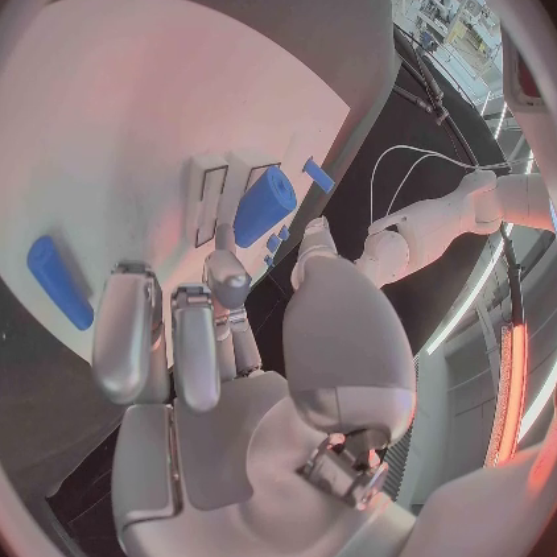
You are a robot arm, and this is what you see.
Q1. What's the z-distance of pixel (x=314, y=81) from the camera?
A1. Around 121 mm.

Q2. Nearer to camera: pixel (x=259, y=106), or pixel (x=338, y=226)?
A2. Pixel (x=259, y=106).

Q3. am i right that pixel (x=155, y=172) is further from camera than pixel (x=199, y=221)
A3. Nope.

Q4. Please determine how far apart pixel (x=199, y=221) and pixel (x=155, y=172) are.
A4. Around 42 mm.

Q5. Camera-to-pixel (x=265, y=85) range?
A5. Around 89 mm.

Q6. Find the depth of pixel (x=248, y=184).
A6. Around 119 mm.

Q7. I need the actual distance from pixel (x=259, y=106) to pixel (x=248, y=184), not the on-screen one.
A7. Around 46 mm.

